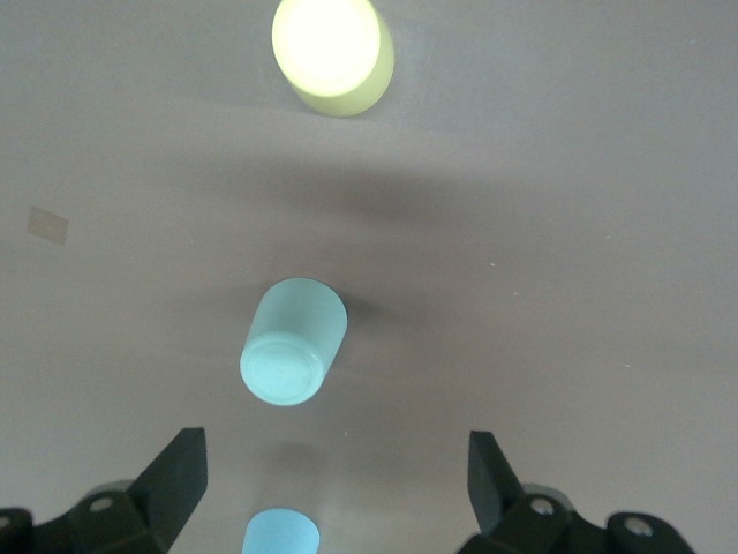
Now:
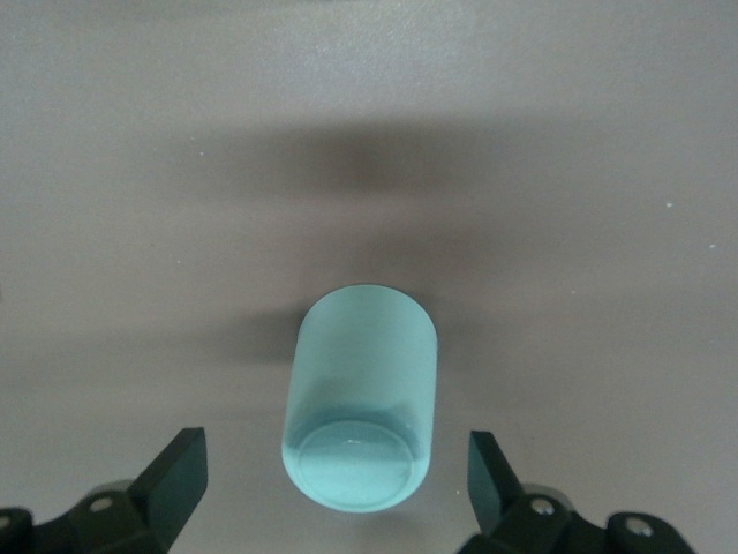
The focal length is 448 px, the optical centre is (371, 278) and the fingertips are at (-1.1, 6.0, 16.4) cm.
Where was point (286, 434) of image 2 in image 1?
[244, 344]
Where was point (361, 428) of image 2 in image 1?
[289, 349]
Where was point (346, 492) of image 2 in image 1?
[272, 388]
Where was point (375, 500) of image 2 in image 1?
[287, 397]
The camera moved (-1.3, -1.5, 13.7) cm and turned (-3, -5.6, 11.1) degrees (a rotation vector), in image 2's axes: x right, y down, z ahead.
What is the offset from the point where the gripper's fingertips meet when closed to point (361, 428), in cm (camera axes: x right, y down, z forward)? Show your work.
Same point in image 1: (289, 349)
Lens distortion: small
Without the rotation = (289, 349) rotated by (3, 5.6, -11.1) degrees = (346, 335)
Shift in y = 335 - 428 = -93 px
Pixels from centre = 335 - 278 = 57 px
Depth = (focal length × move down - pixels from centre × move ahead) / shift = (448 × (-1.5) - 57 × 13.7) / (-93) = (-672 - 780.9) / (-93) = -1452.9 / (-93) = 15.6 cm
Right of the camera = (x - centre x) × depth / focal length = (361 - 371) × 15.6 / 448 = -0.3 cm
Down from the camera = (y - centre y) × depth / focal length = (428 - 278) × 15.6 / 448 = 5.2 cm
From the fingertips = (right, down, depth) - fingertips = (-0.3, 5.2, 15.6) - (-1.1, 6.0, 16.4) = (0.8, -0.8, -0.8) cm
Between the fingers? yes
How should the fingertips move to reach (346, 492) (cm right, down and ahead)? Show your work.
Same point in image 1: (272, 388)
Lens distortion: small
Without the rotation = (272, 388) rotated by (3, 5.6, -11.1) degrees = (338, 374)
Shift in y = 374 - 492 = -118 px
Pixels from centre = 374 - 278 = 96 px
Depth = (focal length × move down - pixels from centre × move ahead) / shift = (448 × (-1.5) - 96 × 13.7) / (-118) = (-672 - 1315.2) / (-118) = -1987.2 / (-118) = 16.8 cm
Right of the camera = (x - centre x) × depth / focal length = (346 - 371) × 16.8 / 448 = -0.9 cm
Down from the camera = (y - centre y) × depth / focal length = (492 - 278) × 16.8 / 448 = 8.0 cm
From the fingertips = (right, down, depth) - fingertips = (-0.9, 8.0, 16.8) - (-1.1, 6.0, 16.4) = (0.2, 2.0, 0.4) cm
Between the fingers? no
